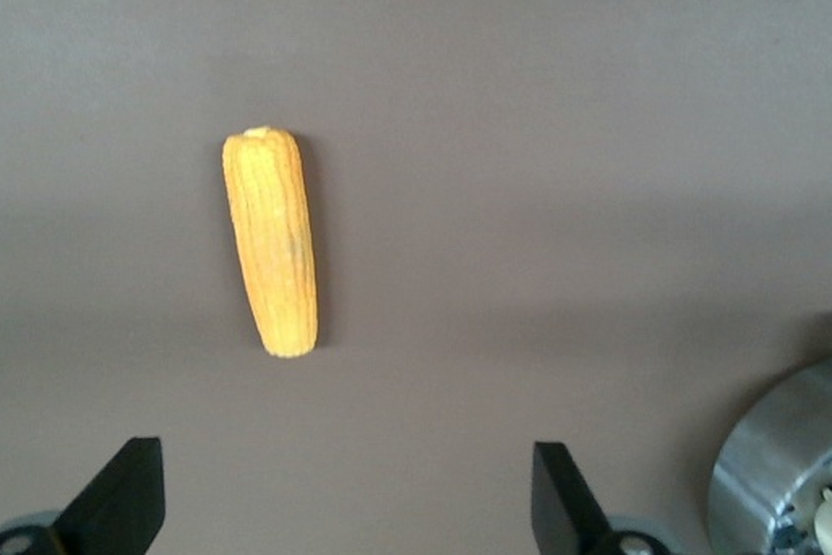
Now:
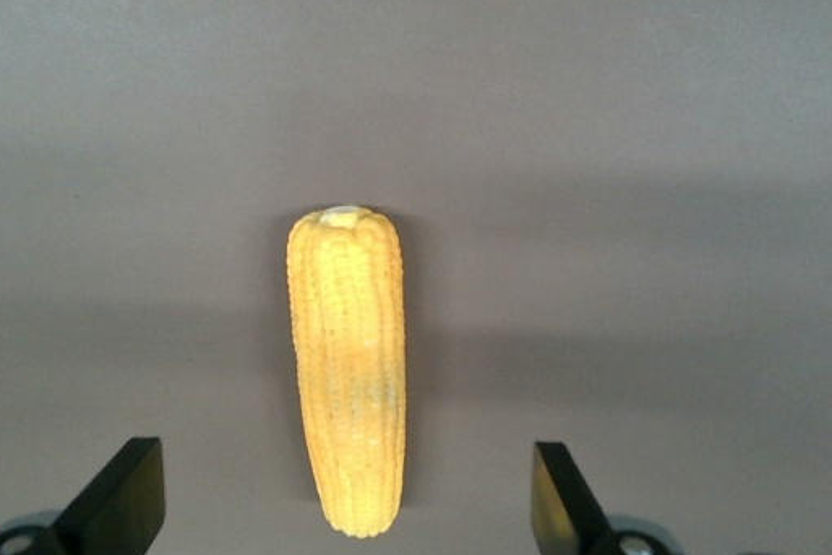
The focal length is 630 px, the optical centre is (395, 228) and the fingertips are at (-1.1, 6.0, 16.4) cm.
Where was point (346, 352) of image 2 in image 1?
[263, 219]
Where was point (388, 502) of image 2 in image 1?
[304, 329]
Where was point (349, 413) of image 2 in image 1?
[269, 261]
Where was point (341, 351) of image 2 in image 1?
[260, 218]
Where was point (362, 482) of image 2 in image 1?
[284, 313]
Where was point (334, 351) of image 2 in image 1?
[255, 219]
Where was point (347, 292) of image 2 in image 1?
[260, 177]
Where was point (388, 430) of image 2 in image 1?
[299, 276]
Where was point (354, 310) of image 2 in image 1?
[266, 190]
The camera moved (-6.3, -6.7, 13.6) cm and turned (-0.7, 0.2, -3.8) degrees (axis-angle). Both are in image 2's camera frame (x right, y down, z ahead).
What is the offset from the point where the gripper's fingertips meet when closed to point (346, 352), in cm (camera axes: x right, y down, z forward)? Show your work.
Match in image 1: (263, 219)
Lens distortion: small
Corrected for the turn = (263, 219) rotated by (0.7, -0.2, 3.8) degrees = (262, 202)
Disparity in y = 202 - 352 = -150 px
Pixels from centre = 202 - 228 = -26 px
Depth = (focal length · move down - pixels from centre · move ahead) / disparity = (630 · (-6.7) - (-26) · 13.6) / (-150) = (-4221 - (-353.6)) / (-150) = -3867.4 / (-150) = 25.8 cm
Right of the camera = (x - centre x) · depth / focal length = (346 - 395) · 25.8 / 630 = -2.0 cm
Down from the camera = (y - centre y) · depth / focal length = (352 - 228) · 25.8 / 630 = 5.1 cm
Offset = (right, down, depth) - fingertips = (-2.0, 5.1, 25.8) - (-1.1, 6.0, 16.4) = (-0.9, -0.9, 9.4) cm
Would the fingertips close on that exact spot? no
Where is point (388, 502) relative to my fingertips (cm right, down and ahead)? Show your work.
Match in image 1: (304, 329)
Lens distortion: small
Corrected for the turn = (304, 329) rotated by (0.7, -0.2, 3.8) degrees = (296, 315)
Disparity in y = 315 - 502 = -187 px
Pixels from centre = 315 - 228 = 87 px
Depth = (focal length · move down - pixels from centre · move ahead) / disparity = (630 · (-6.7) - 87 · 13.6) / (-187) = (-4221 - 1183.2) / (-187) = -5404.2 / (-187) = 28.9 cm
Right of the camera = (x - centre x) · depth / focal length = (388 - 395) · 28.9 / 630 = -0.3 cm
Down from the camera = (y - centre y) · depth / focal length = (502 - 228) · 28.9 / 630 = 12.6 cm
Offset = (right, down, depth) - fingertips = (-0.3, 12.6, 28.9) - (-1.1, 6.0, 16.4) = (0.8, 6.6, 12.5) cm
Would the fingertips close on that exact spot? no
